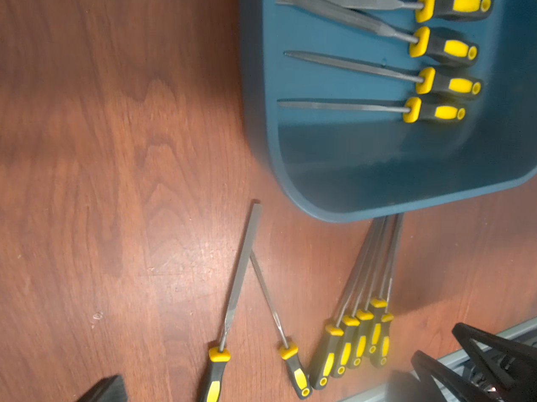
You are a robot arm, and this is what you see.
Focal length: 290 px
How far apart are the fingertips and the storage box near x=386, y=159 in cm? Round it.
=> approx. 20 cm
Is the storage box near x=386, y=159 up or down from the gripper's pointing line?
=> up
